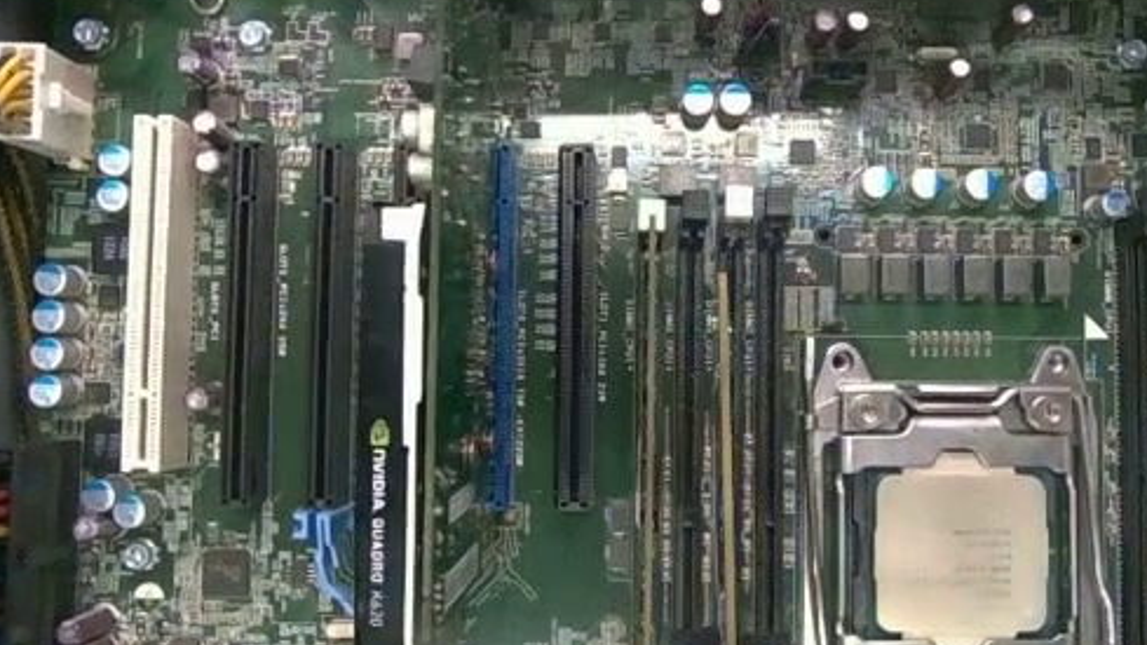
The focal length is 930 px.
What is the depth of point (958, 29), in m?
0.24
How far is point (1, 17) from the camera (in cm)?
22.4
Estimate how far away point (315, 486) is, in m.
0.23
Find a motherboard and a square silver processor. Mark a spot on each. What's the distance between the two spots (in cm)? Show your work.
Motherboard: at (831, 315), depth ≈ 23.7 cm
Square silver processor: at (951, 491), depth ≈ 22.9 cm
Gap across the image ≈ 5.2 cm
Depth gap = 23.7 - 22.9 = 0.8 cm
Distance = √(gap across the image² + depth gap²) = √(5.2² + 0.8²) = 5.3 cm
